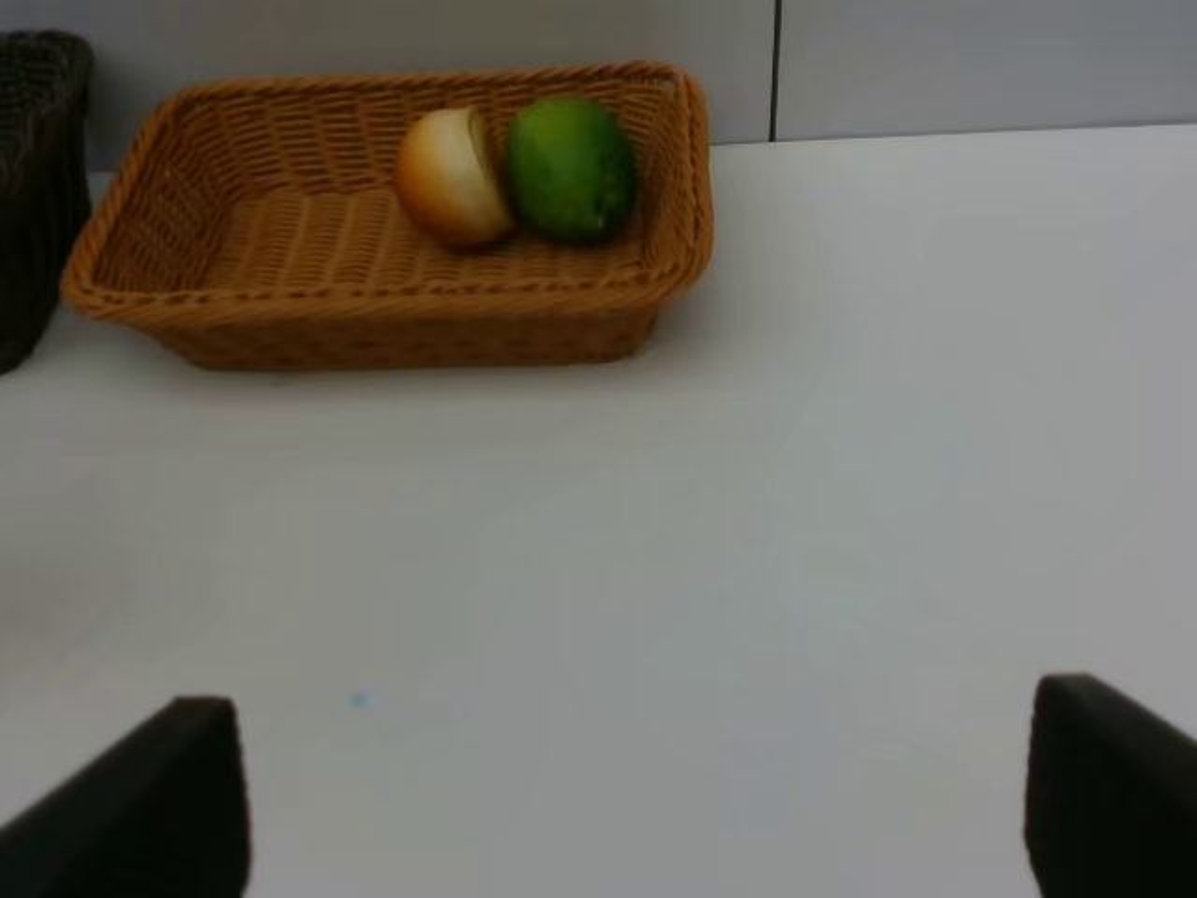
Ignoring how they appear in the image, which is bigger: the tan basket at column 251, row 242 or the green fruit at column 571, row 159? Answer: the tan basket
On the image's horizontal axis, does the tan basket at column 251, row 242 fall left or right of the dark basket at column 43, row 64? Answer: right
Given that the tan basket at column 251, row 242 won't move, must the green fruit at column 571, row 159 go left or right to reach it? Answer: left
